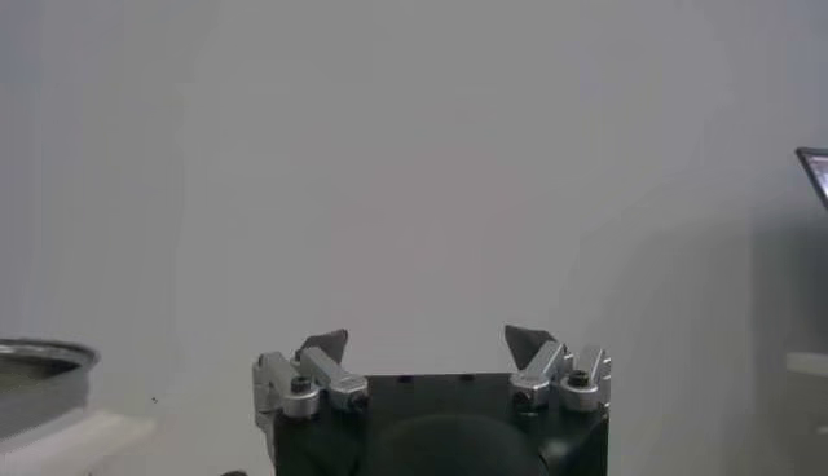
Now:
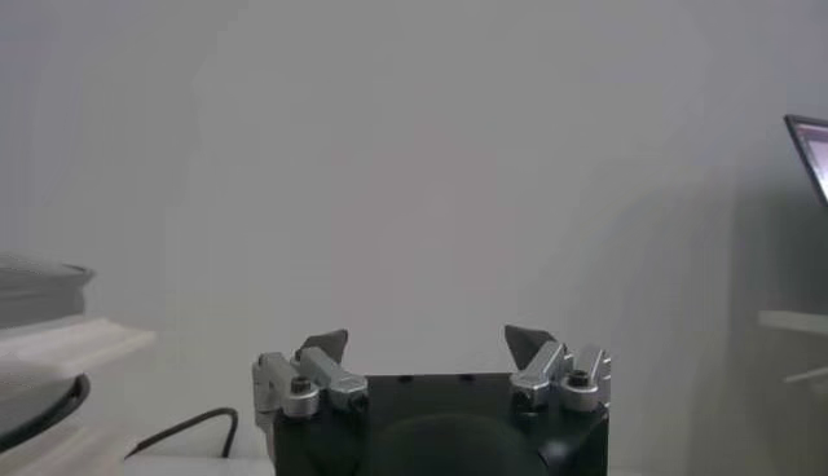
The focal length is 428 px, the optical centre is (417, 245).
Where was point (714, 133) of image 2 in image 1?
[724, 170]
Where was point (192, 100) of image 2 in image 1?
[202, 161]
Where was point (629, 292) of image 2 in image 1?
[644, 336]
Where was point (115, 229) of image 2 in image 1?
[129, 288]
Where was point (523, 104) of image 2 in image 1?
[526, 149]
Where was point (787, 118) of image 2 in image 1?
[798, 151]
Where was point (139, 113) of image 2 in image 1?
[151, 175]
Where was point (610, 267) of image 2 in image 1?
[622, 310]
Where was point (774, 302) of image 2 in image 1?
[801, 341]
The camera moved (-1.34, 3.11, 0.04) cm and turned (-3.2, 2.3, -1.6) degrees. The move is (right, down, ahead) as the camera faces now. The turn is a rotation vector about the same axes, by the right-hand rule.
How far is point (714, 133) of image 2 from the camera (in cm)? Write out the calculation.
Same point in image 1: (724, 170)
Lens distortion: small
Without the rotation = (724, 170) rotated by (3.2, -2.3, 1.6) degrees = (704, 156)
Shift in y = 156 - 133 = 23 px
Pixels from centre = 156 - 245 = -89 px
Depth = (focal length · move down - pixels from centre · move ahead) / shift = (428 · 3.11 - (-89) · 0.04) / 23 = (1331.08 - (-3.56)) / 23 = 1334.64 / 23 = 58.0 cm
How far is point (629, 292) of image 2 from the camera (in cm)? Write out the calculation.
Same point in image 1: (644, 336)
Lens distortion: small
Without the rotation = (644, 336) rotated by (3.2, -2.3, 1.6) degrees = (618, 316)
Shift in y = 316 - 292 = 24 px
Pixels from centre = 316 - 245 = 71 px
Depth = (focal length · move down - pixels from centre · move ahead) / shift = (428 · 3.11 - 71 · 0.04) / 24 = (1331.08 - 2.84) / 24 = 1328.24 / 24 = 55.3 cm
